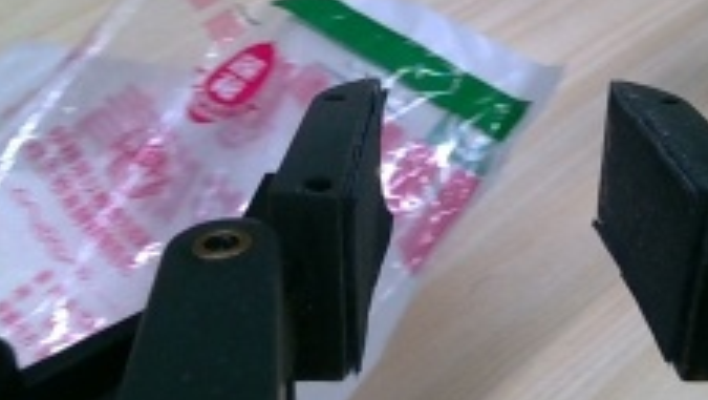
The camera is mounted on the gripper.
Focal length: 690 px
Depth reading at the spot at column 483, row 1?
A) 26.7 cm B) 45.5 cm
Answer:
A)
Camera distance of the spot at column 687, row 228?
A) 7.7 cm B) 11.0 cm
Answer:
A)
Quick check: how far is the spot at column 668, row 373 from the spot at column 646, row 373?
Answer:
0.7 cm
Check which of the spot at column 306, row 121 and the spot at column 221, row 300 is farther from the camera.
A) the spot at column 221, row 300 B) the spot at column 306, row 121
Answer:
B)
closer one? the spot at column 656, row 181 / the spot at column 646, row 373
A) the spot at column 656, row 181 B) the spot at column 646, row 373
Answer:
A)
